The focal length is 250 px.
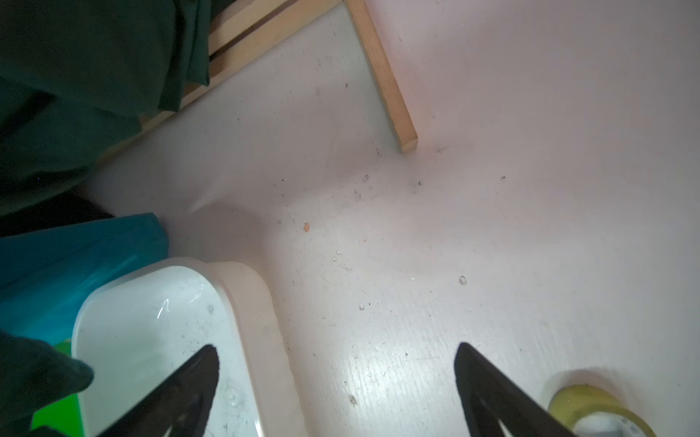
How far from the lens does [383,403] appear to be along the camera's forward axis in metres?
0.191

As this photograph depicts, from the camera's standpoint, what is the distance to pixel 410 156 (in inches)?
7.55

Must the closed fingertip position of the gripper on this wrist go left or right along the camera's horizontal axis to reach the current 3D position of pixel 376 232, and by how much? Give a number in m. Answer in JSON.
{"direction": "right", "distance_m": 0.030}

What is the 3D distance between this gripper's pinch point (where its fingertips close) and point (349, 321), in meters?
0.110

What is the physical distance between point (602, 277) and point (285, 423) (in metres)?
0.234

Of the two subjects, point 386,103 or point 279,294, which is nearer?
point 386,103

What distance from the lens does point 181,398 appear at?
68 millimetres

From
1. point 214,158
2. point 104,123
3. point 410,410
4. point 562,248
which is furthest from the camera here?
point 214,158

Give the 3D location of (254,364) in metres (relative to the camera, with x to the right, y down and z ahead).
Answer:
(-0.055, 0.091, 0.162)

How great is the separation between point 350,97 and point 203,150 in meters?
0.156

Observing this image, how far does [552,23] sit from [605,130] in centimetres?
7.7

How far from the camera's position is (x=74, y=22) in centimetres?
10.9

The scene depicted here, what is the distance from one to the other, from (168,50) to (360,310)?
8.78 inches

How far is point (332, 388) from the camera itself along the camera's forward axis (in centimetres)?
20.3

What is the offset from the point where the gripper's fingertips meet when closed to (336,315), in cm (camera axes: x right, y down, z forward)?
(-0.2, 2.5, 10.9)

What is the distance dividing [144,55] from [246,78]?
0.326 feet

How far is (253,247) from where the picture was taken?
22.9 cm

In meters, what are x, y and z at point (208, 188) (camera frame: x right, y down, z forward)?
(-0.130, -0.028, 0.246)

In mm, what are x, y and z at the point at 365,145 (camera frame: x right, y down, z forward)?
(23, -56, 202)

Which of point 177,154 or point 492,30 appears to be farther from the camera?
point 177,154

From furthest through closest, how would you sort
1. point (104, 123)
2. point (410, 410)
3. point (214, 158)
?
point (214, 158), point (410, 410), point (104, 123)

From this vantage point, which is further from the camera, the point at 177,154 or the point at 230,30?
the point at 177,154

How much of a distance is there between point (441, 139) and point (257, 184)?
0.534ft

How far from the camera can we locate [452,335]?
0.180 meters

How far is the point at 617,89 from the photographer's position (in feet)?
0.517

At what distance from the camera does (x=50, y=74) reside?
10.2 centimetres

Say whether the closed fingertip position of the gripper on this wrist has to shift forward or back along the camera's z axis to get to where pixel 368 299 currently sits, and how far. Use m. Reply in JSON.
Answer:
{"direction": "forward", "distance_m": 0.102}
